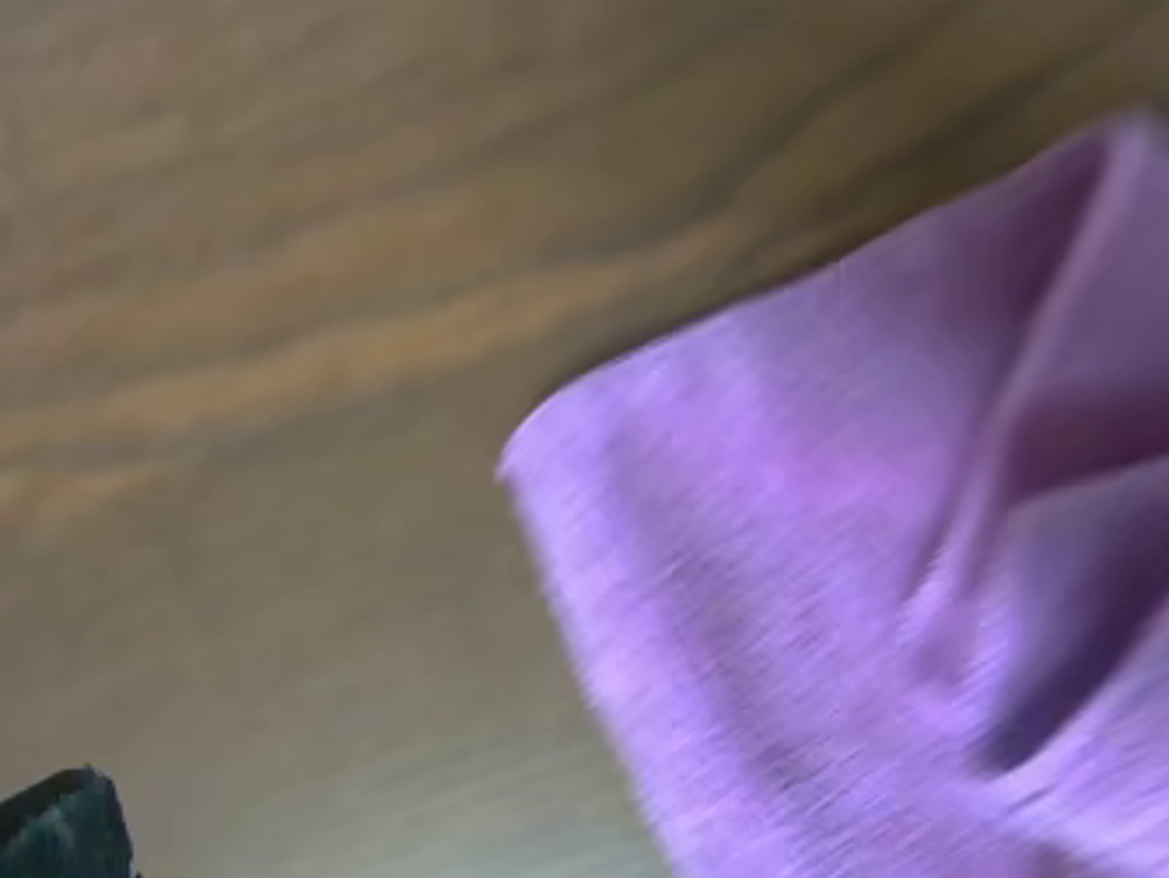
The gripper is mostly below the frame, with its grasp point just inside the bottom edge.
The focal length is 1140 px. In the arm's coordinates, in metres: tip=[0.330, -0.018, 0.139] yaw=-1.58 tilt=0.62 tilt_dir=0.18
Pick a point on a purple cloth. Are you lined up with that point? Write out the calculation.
Purple cloth: at (1048, 526)
Where the gripper would land if it went straight down: (758, 731)
Error right in the picture ~ 0.062 m
Error up in the picture ~ 0.044 m
Picture right, in the arm's axes = (cos(yaw), sin(yaw)) = (cos(-1.58), sin(-1.58)) = (-0.009, -1.000)
Picture up, in the arm's axes = (-sin(yaw), cos(yaw)) = (1.000, -0.009)
Move = error right * picture right + error up * picture up = 0.062 * (-0.009, -1.000) + 0.044 * (1.000, -0.009) = (0.043, -0.062) m
Goal = tip + move = (0.330, -0.018) + (0.043, -0.062) = (0.373, -0.080) m
Distance to move = sqrt(0.043**2 + (-0.062)**2) = 0.075 m
Lined up (within 0.02 m)? 0.075 >= 0.02, so no
